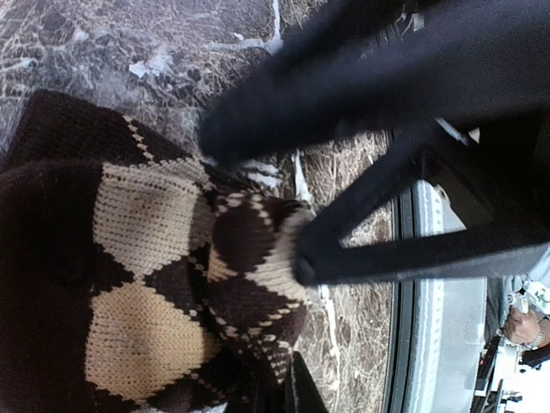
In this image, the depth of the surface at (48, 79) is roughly 66 mm.
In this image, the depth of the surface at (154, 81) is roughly 91 mm.
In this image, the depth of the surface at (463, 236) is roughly 63 mm.
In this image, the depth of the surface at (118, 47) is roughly 82 mm.
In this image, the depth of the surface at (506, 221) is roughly 61 mm.
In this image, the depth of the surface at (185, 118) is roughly 98 mm.
